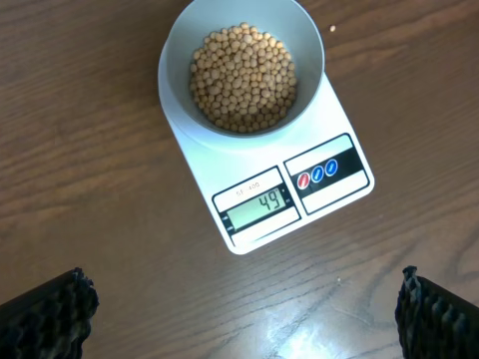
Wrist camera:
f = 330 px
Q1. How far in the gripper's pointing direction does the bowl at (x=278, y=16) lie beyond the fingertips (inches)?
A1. about 8.8 in

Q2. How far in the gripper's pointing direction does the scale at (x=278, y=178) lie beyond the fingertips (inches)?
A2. about 7.8 in

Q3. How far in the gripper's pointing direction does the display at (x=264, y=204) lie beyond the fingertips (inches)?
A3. about 7.4 in

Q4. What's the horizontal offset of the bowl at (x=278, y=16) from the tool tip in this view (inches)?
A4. right by 1.0 in

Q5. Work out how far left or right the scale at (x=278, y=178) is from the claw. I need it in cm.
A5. right by 2.8 cm

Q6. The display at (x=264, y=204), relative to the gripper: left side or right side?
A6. right

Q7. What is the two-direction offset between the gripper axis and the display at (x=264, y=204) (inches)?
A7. right by 0.6 in and down by 3.2 in

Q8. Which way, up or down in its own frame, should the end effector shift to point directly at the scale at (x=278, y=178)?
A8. down

